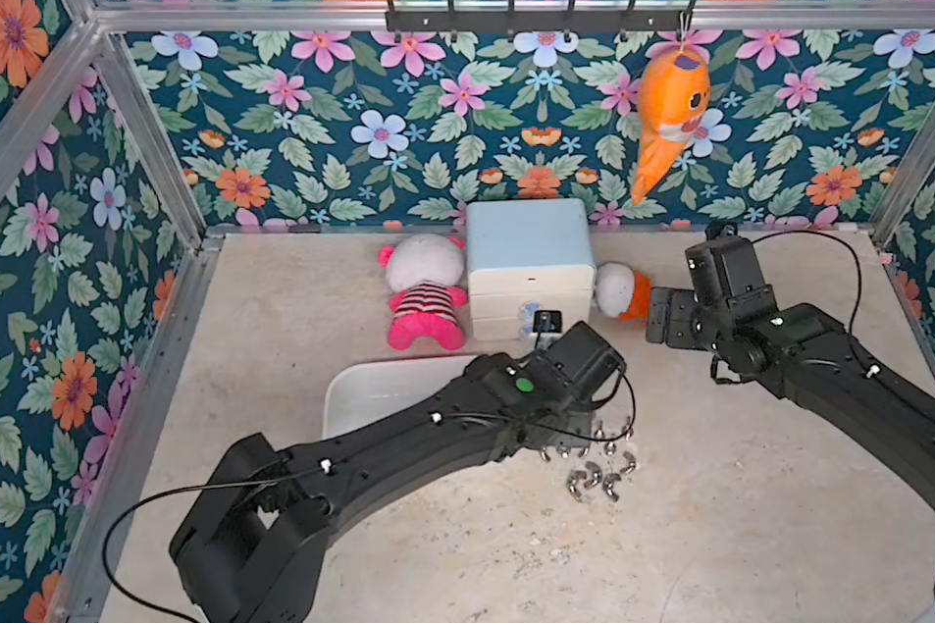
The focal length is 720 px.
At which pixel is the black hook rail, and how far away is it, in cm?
(630, 22), 93.4 cm
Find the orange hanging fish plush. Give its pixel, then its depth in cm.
(676, 77), 93.5 cm
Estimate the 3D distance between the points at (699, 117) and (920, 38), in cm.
32.9
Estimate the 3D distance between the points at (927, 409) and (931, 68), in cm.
72.2
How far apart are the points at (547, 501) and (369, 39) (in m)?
0.671
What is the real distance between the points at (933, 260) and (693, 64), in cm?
52.9
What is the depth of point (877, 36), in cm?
99.7
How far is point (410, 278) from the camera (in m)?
1.084
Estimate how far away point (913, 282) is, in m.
1.179
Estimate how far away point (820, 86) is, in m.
1.058
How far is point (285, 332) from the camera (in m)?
1.102
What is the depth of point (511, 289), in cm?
98.5
